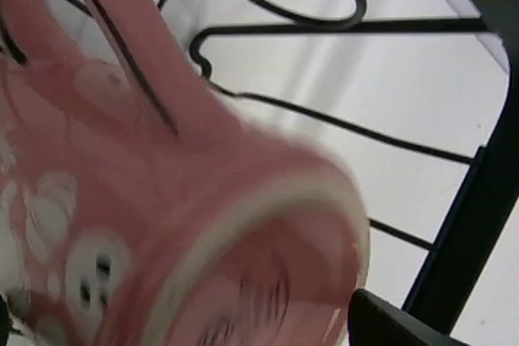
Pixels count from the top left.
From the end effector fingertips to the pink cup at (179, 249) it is 0.050 m.
